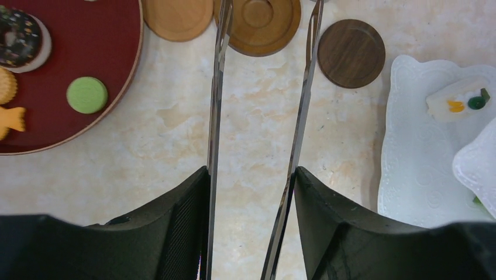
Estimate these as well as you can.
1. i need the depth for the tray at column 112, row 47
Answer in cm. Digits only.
31.1
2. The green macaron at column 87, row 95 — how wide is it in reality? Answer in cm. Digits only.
4.9
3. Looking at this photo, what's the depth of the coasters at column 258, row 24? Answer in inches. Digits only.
12.5
